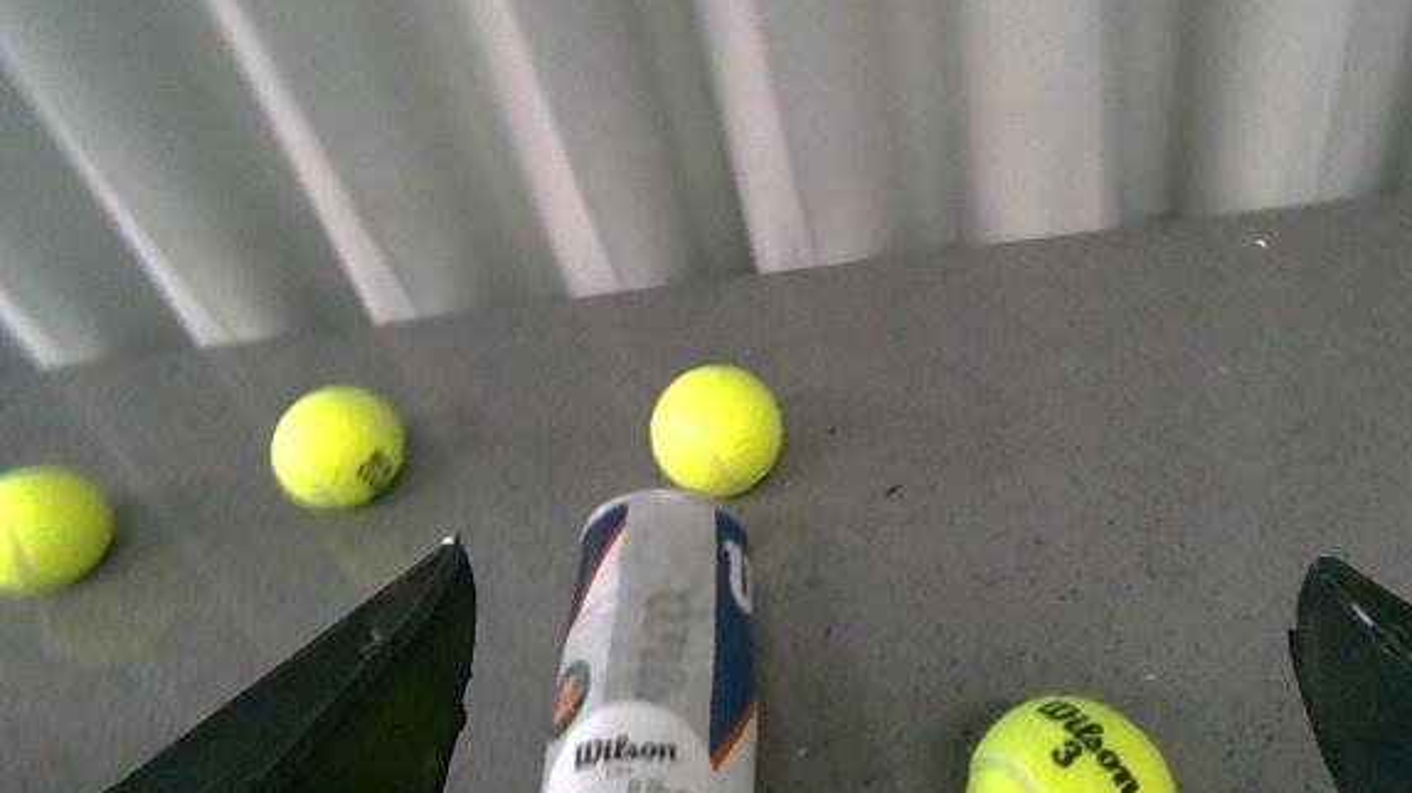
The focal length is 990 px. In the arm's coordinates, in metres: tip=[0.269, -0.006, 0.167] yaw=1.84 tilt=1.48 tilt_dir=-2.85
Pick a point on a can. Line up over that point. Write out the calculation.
Can: at (654, 720)
Spot straight below the gripper: below the picture
Error right in the picture ≈ -0.100 m
Error up in the picture ≈ 0.128 m
Picture right, in the arm's axes = (cos(yaw), sin(yaw)) = (cos(1.84), sin(1.84)) = (-0.266, 0.964)
Picture up, in the arm's axes = (-sin(yaw), cos(yaw)) = (-0.964, -0.266)
Move = error right × picture right + error up × picture up = -0.100 × (-0.266, 0.964) + 0.128 × (-0.964, -0.266) = (-0.097, -0.130) m
Target = tip + move = (0.269, -0.006) + (-0.097, -0.130) = (0.172, -0.136) m
Length of the move = √((-0.097)² + (-0.130)²) = 0.162 m
Lined up already (within 0.02 m)? 0.162 ≥ 0.02, so no
